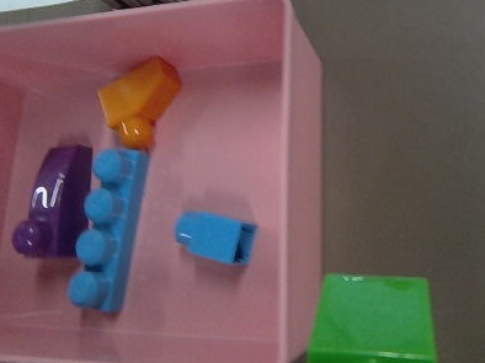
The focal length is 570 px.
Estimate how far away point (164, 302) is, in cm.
45.6
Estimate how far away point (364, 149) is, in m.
0.443
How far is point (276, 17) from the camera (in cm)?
41.5
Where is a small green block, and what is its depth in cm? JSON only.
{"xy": [372, 348], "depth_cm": 13.3}
